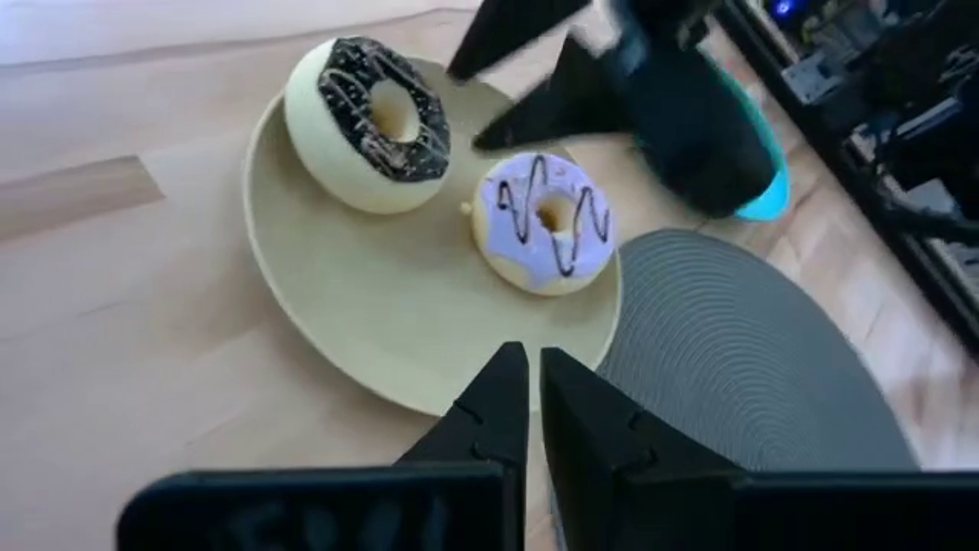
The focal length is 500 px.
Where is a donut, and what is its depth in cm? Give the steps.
Pixel: (364, 114)
Endpoints: (309, 54), (426, 200)
Size in pixels = sqrt((426 - 309)^2 + (200 - 54)^2) = 187 px
True size: about 7.6 cm
Distance from the camera = focal length * true size / size in pixels = 500 * 7.6 / 187 = 20.3 cm
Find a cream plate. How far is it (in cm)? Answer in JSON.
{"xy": [392, 296], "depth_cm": 22.2}
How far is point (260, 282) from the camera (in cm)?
20.0
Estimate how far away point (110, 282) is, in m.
0.18
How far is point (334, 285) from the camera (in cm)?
20.5
